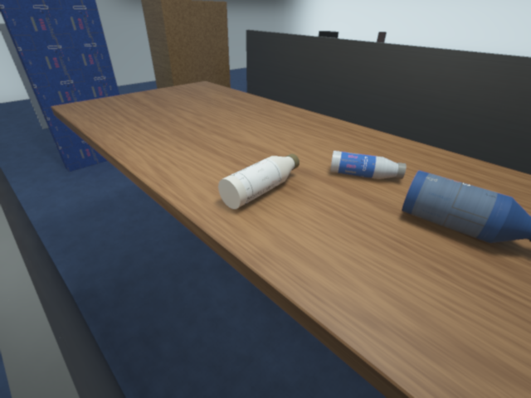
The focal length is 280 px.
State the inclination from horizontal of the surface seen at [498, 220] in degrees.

roughly 63 degrees

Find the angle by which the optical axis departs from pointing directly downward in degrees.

roughly 56 degrees

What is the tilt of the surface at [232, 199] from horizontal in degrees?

roughly 90 degrees

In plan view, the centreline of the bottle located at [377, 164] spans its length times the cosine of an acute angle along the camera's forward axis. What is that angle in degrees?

roughly 75 degrees

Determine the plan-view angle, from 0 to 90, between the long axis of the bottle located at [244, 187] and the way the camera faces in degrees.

roughly 42 degrees

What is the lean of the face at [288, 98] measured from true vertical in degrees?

roughly 0 degrees

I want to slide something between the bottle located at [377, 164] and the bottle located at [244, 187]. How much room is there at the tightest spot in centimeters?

roughly 6 cm

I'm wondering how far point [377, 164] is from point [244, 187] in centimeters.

roughly 26 cm

